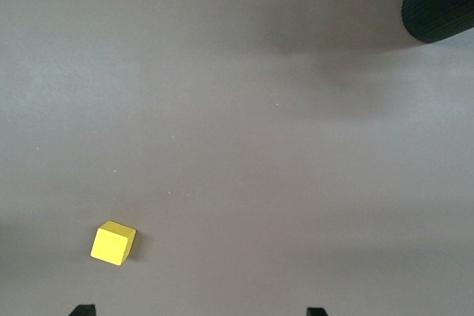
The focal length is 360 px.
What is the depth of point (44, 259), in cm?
61.3
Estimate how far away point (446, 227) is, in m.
0.594
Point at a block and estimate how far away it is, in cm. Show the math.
Pixel: (112, 242)
Edges: (106, 262), (119, 223)
Apparent span = sqrt((119 - 106)**2 + (262 - 223)**2) = 41 px
Physical span ~ 6.4 cm
Distance = focal length * physical span / apparent span = 360 * 6.4 / 41 = 56.2 cm
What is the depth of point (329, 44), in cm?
54.7
